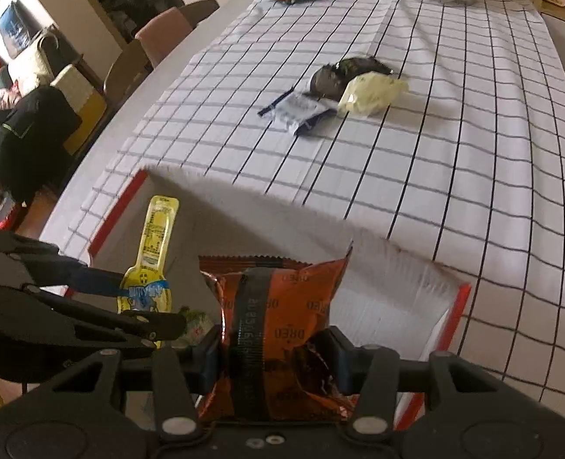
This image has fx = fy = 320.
Could you work out the distance between the surface at column 112, row 142 and the surface at column 151, row 54? Reply in plain English.
The direct distance between the surface at column 112, row 142 and the surface at column 151, row 54 works out to 40.4 centimeters.

Tell me how far into the scene the surface at column 527, row 371 sits, measured from the camera. Reply in plain English.
Seen from the camera, the surface at column 527, row 371 lies at a depth of 19.5 centimeters.

Which one is more in the foreground, the surface at column 112, row 142 or the surface at column 89, row 365? Reply in plain English.
Of the surface at column 112, row 142 and the surface at column 89, row 365, the one in front from the camera's view is the surface at column 89, row 365.

Figure out whether the surface at column 439, row 231 or the surface at column 84, row 106 is nearer the camera. Reply in plain English.
Looking at the surface at column 84, row 106 and the surface at column 439, row 231, the camera sits closer to the surface at column 439, row 231.

The surface at column 360, row 197 or the surface at column 151, row 54, farther from camera? Reply in plain English.
Between the surface at column 360, row 197 and the surface at column 151, row 54, the more distant from the lens is the surface at column 151, row 54.

